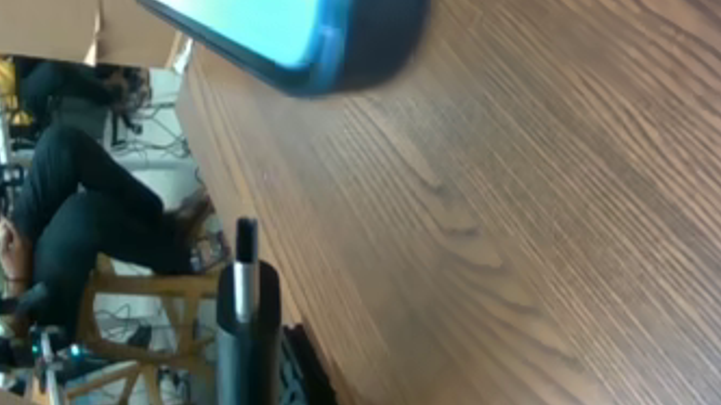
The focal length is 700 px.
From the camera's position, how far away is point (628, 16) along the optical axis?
345 millimetres

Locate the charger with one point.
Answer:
(241, 351)

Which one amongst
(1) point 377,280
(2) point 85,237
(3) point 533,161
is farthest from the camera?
(2) point 85,237

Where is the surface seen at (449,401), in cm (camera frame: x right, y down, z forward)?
(5.3, 12.3, 44.5)

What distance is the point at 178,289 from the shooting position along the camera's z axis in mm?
2401

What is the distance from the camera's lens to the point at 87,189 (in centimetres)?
207.8

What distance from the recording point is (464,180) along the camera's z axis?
1.432ft

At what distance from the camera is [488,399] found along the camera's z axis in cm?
41.8

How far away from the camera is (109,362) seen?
218.5cm

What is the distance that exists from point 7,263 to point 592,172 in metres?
1.92

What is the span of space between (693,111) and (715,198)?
38 mm

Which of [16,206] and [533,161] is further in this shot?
[16,206]

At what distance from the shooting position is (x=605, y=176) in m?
0.35

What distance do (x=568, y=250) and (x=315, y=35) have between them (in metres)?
0.34

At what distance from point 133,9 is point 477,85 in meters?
0.53

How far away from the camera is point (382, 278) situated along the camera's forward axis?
50.8 centimetres

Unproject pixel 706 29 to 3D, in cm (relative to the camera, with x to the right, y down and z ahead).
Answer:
(14.3, -7.2, 31.5)

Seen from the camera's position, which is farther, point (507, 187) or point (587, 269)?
point (507, 187)
